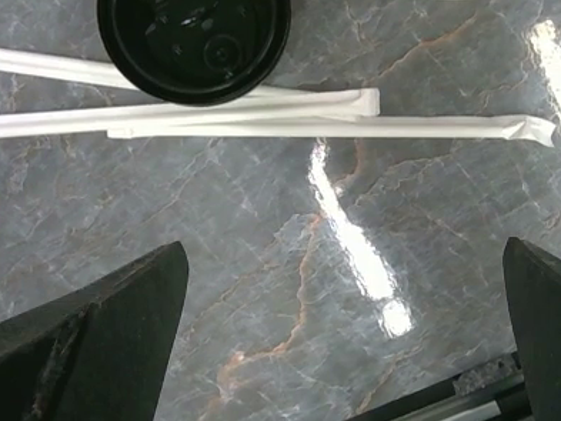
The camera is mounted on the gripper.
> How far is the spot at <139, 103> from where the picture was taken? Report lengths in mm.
311 mm
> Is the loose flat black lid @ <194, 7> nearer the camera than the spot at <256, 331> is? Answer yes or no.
yes
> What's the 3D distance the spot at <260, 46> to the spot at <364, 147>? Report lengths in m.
0.078 m
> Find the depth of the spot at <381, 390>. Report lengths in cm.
33.3 cm
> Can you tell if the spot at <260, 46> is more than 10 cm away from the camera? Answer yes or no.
yes
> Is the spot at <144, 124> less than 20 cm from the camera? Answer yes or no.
no
